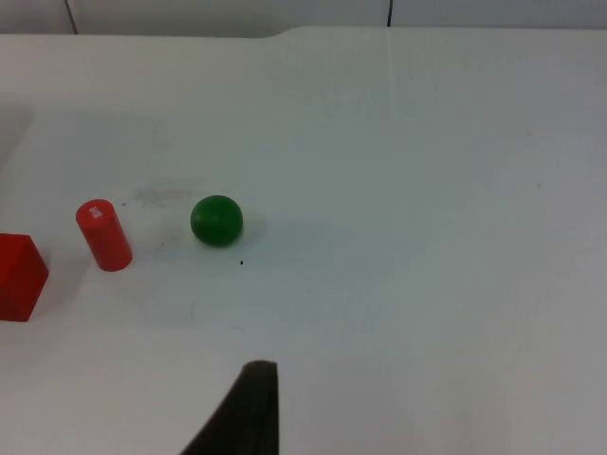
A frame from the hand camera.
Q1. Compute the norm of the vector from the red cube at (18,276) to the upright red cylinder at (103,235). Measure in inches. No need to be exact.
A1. 3

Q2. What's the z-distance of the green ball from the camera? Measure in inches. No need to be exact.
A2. 19

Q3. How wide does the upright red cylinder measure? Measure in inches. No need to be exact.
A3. 1

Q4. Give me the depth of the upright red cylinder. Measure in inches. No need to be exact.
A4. 18

